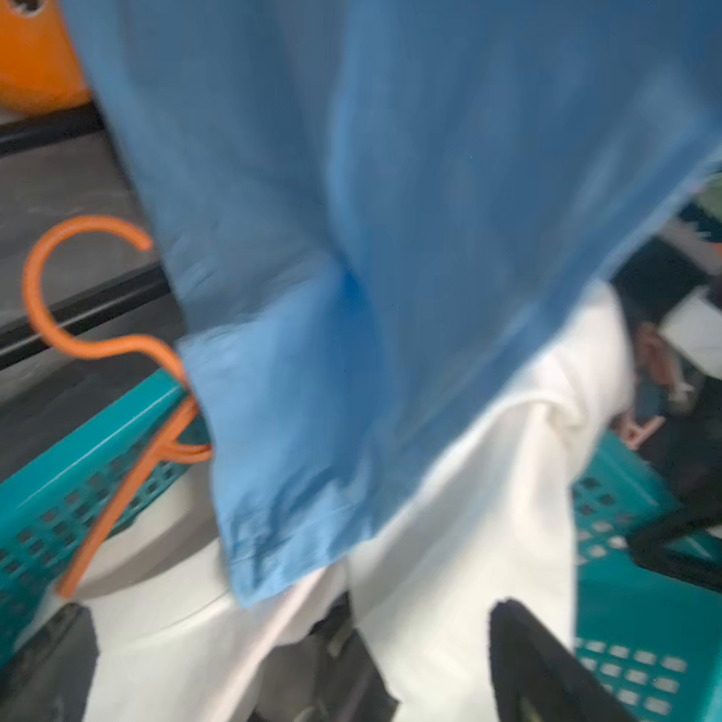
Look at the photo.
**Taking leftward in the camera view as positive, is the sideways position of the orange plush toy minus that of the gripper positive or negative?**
Positive

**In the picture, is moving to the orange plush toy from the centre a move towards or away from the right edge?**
Away from

